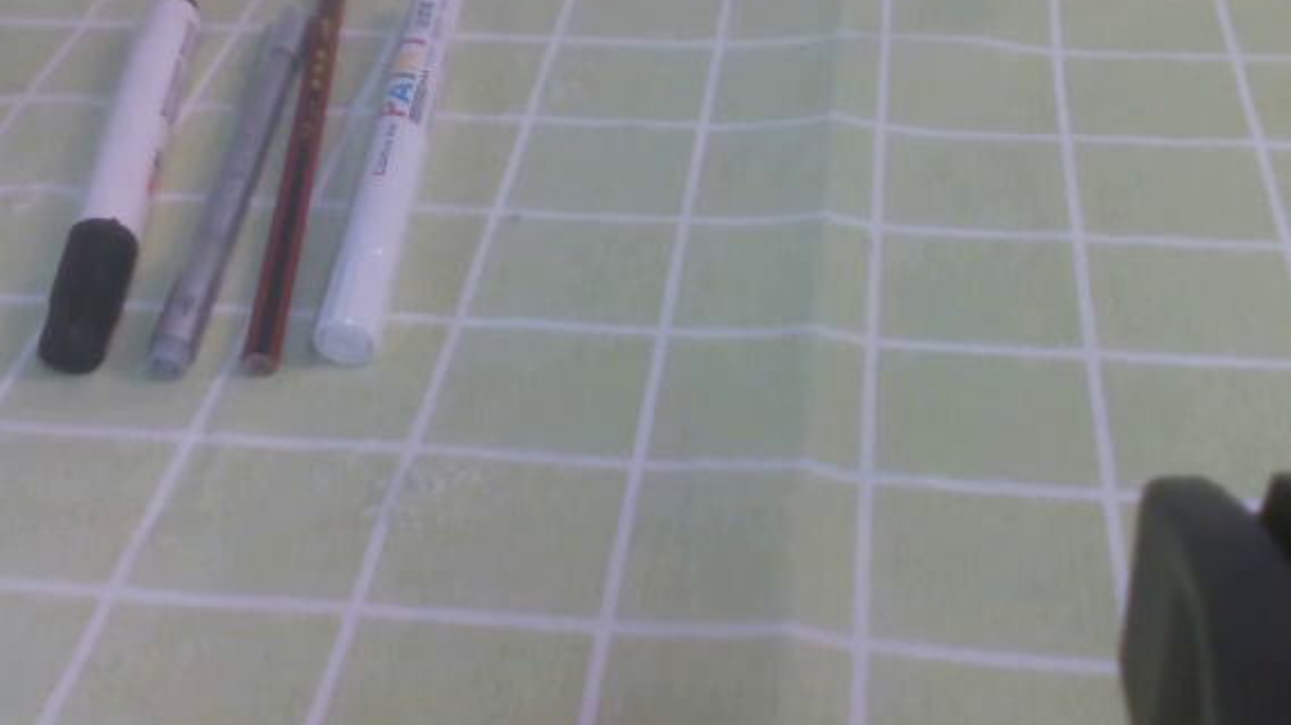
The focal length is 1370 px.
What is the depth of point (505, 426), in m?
0.292
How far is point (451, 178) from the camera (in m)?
0.356
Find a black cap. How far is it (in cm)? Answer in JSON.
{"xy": [98, 260], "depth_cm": 31.8}
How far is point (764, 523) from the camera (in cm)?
27.0
